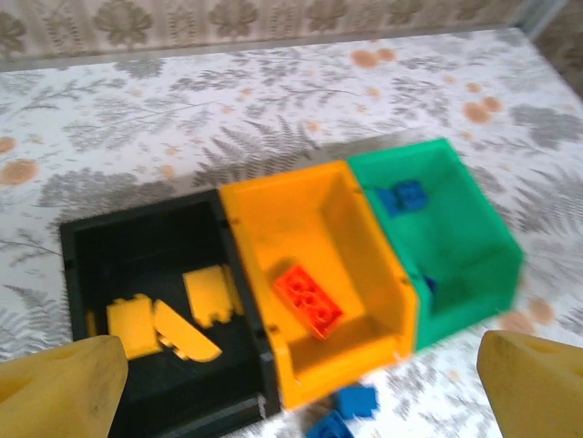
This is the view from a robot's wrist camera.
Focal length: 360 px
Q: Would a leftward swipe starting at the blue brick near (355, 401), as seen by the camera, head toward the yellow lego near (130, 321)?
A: yes
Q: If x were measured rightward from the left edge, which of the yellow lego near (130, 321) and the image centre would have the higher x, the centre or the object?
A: the centre
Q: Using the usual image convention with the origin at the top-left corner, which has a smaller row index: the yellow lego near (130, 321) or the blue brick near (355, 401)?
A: the yellow lego
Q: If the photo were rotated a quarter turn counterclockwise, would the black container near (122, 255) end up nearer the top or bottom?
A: bottom
